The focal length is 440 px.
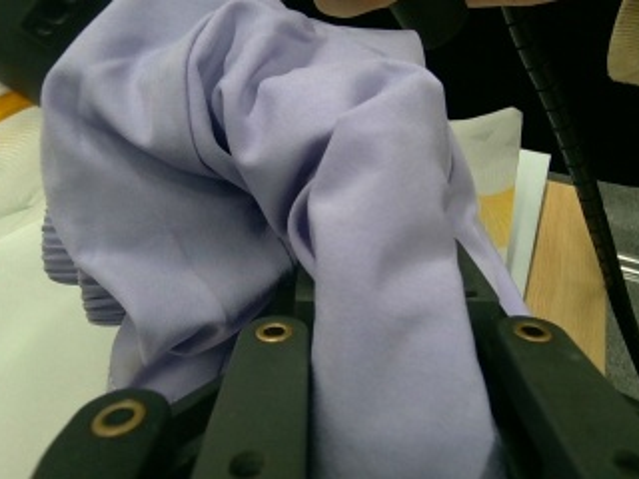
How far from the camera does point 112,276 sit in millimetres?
89

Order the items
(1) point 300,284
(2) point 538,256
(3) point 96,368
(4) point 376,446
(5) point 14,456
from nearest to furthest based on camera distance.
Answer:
(4) point 376,446 < (1) point 300,284 < (5) point 14,456 < (3) point 96,368 < (2) point 538,256

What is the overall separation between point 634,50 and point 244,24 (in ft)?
0.550

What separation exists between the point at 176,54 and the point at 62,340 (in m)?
0.208

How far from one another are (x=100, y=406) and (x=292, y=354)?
0.092ft

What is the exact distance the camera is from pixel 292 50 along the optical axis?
3.60 inches

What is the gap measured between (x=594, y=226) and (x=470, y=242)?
186 mm

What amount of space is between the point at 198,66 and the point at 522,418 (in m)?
0.083

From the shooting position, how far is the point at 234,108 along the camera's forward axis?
8.5 centimetres

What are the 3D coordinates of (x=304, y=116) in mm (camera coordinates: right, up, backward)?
(-3, 23, -82)

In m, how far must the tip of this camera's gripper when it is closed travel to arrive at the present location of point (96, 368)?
0.179

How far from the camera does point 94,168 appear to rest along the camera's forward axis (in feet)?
0.292

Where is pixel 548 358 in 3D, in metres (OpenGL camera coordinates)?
(0.034, -0.018, -0.063)

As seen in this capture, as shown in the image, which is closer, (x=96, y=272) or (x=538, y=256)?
(x=96, y=272)

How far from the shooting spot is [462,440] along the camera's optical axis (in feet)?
0.201

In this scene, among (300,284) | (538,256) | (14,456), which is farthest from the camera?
(538,256)

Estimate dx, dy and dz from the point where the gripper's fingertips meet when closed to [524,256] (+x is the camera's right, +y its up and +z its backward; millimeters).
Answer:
(117, -3, -158)

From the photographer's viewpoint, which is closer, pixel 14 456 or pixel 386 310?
pixel 386 310

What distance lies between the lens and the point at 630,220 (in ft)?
3.931

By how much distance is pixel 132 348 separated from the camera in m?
0.097

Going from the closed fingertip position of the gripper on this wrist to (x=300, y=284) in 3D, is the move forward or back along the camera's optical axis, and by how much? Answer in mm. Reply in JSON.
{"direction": "back", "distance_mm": 29}

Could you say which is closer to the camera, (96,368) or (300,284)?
(300,284)

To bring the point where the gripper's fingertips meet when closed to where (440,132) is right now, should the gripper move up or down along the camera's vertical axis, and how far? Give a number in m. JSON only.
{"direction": "up", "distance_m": 0.029}

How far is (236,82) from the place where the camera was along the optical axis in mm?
85

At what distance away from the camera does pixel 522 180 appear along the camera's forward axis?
0.318m

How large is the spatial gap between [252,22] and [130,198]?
1.74 inches

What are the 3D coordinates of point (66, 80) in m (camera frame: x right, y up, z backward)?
(-0.051, 0.032, -0.089)
